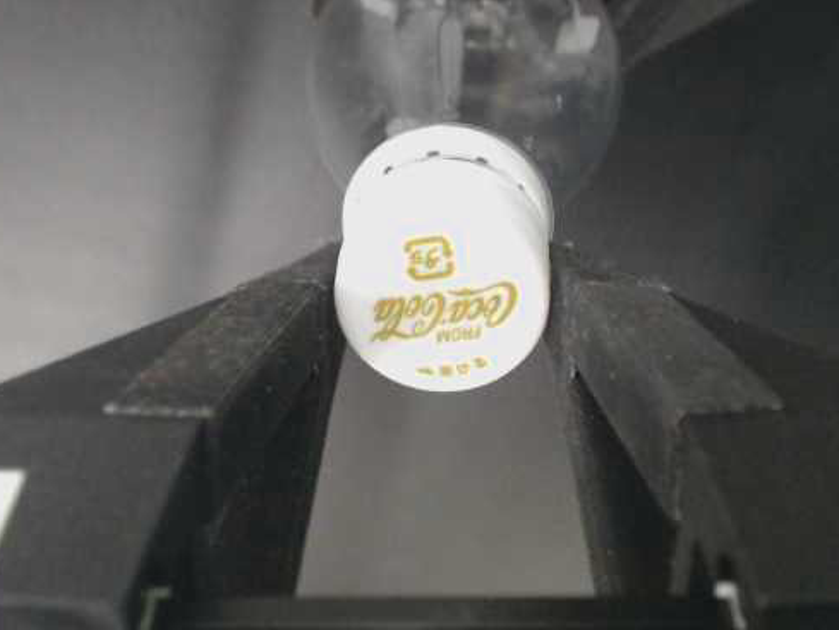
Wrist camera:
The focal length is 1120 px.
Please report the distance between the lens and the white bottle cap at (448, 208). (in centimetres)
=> 13.9 cm
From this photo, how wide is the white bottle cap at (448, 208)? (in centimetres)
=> 2.7 cm
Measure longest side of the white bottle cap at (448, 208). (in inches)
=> 1.5 in
